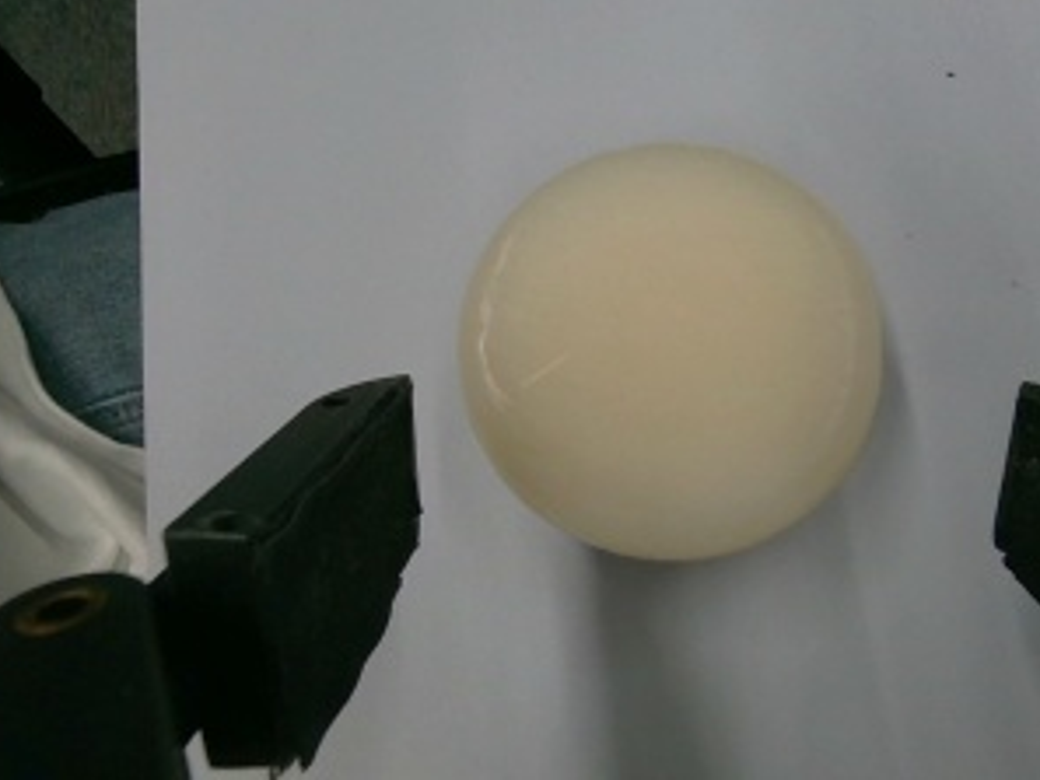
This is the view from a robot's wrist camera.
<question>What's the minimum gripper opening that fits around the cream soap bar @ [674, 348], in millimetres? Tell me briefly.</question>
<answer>The real width of the cream soap bar @ [674, 348] is roughly 62mm.</answer>
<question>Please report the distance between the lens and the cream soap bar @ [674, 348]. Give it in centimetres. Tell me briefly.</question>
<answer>In camera coordinates, the cream soap bar @ [674, 348] has a depth of 10.9cm.</answer>
